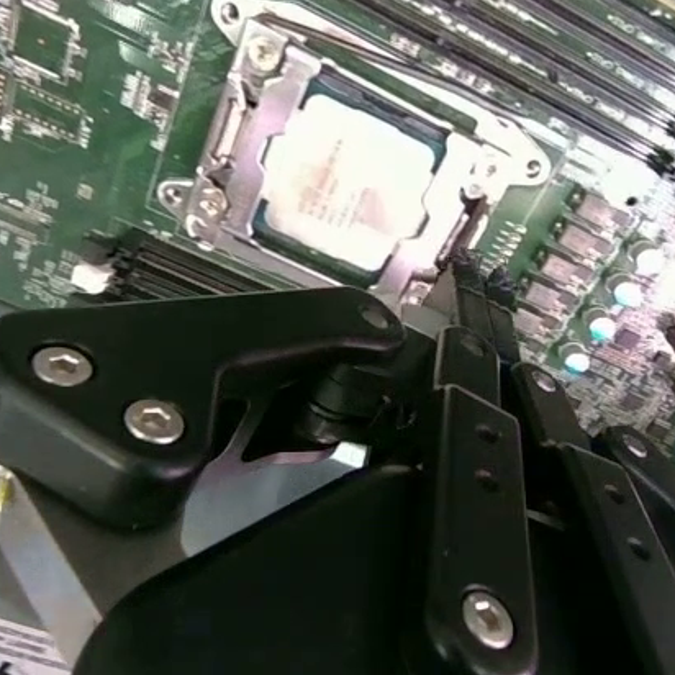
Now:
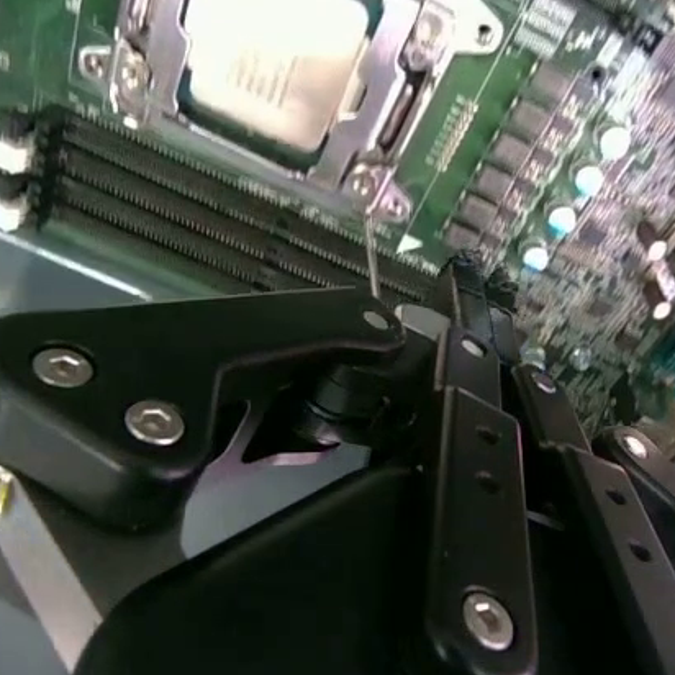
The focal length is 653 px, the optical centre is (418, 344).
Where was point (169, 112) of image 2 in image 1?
[242, 236]
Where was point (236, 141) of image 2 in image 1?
[304, 262]
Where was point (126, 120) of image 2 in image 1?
[201, 243]
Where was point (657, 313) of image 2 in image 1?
out of view
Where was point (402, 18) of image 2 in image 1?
[462, 157]
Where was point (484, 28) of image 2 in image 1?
[533, 163]
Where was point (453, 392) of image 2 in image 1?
on the gripper
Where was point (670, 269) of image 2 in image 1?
out of view
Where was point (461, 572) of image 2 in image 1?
on the gripper
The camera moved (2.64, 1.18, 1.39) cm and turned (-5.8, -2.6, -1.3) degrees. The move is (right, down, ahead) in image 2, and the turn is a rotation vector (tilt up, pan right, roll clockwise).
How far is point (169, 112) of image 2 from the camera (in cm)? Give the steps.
In image 1: (242, 236)
Lens distortion: small
Without the rotation = (242, 236) rotated by (5.8, 2.6, 1.3) degrees = (273, 165)
Parallax in x = 273 - 169 = 104 px
Pixels from centre = 273 - 418 = -145 px
Depth = (focal length · move right - pixels from centre · move ahead) / parallax = (653 · 2.64 - (-145) · 1.39) / 104 = (1723.92 - (-201.55)) / 104 = 1925.47 / 104 = 18.5 cm
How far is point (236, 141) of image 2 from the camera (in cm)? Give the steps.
In image 1: (304, 262)
Lens distortion: small
Without the rotation = (304, 262) rotated by (5.8, 2.6, 1.3) degrees = (335, 192)
Parallax in x = 335 - 236 = 99 px
Pixels from centre = 335 - 418 = -83 px
Depth = (focal length · move right - pixels from centre · move ahead) / parallax = (653 · 2.64 - (-83) · 1.39) / 99 = (1723.92 - (-115.37)) / 99 = 1839.29 / 99 = 18.6 cm
